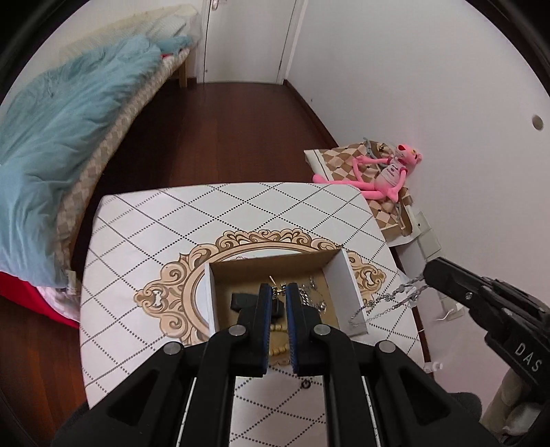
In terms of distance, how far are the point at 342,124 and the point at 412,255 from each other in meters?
0.875

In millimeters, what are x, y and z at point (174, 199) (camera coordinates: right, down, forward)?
(-187, -62, 350)

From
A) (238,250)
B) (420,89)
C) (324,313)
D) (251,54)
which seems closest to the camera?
(324,313)

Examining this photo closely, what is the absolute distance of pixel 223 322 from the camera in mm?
260

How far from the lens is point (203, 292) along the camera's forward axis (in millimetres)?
278

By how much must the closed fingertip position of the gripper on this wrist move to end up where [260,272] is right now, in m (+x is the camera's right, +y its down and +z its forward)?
(-0.022, 0.016, 0.148)

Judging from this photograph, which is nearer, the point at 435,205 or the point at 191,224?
the point at 191,224

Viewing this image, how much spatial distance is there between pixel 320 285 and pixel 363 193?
0.580m

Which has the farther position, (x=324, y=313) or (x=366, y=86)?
(x=366, y=86)

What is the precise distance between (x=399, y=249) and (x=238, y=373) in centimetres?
95.0

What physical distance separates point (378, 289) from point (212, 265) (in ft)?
0.912

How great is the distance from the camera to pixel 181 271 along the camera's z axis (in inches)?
11.31

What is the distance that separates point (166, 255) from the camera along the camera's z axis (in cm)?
29.4

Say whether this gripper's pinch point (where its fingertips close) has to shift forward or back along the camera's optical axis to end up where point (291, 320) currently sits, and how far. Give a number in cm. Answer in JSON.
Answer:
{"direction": "back", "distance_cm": 3.9}

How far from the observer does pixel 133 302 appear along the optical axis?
0.244 m

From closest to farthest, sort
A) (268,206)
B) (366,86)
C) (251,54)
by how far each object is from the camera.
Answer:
1. (268,206)
2. (366,86)
3. (251,54)

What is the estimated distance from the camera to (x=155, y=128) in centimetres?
114.7

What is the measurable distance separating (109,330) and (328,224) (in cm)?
41.3

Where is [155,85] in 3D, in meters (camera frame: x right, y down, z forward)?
(-0.609, -0.741, 0.729)

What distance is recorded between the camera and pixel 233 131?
48.92 inches

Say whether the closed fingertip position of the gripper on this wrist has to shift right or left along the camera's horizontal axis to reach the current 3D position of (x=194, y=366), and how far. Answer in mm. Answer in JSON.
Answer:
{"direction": "left", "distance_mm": 31}

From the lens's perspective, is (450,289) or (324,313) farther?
(324,313)

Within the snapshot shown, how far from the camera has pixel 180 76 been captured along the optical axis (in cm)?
146.7

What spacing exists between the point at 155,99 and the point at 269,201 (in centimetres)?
186.8

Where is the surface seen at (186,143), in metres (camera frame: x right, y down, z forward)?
(-0.547, -0.546, 1.105)

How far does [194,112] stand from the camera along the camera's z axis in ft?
4.341

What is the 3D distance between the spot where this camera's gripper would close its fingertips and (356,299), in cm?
15.9
